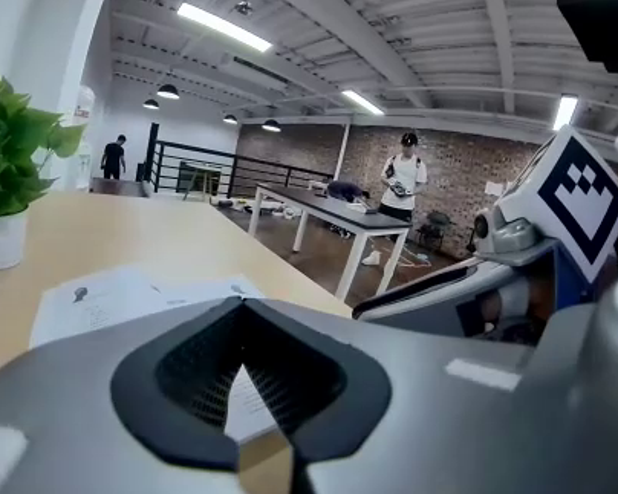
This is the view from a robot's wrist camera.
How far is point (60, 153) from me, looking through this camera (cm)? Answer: 21.9 cm
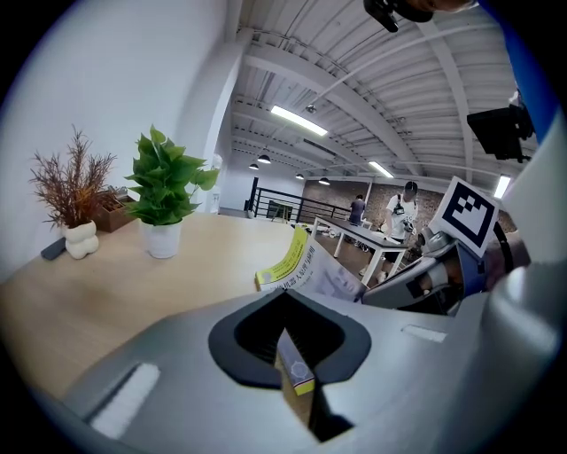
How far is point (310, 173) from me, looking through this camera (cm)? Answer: 510.4 cm
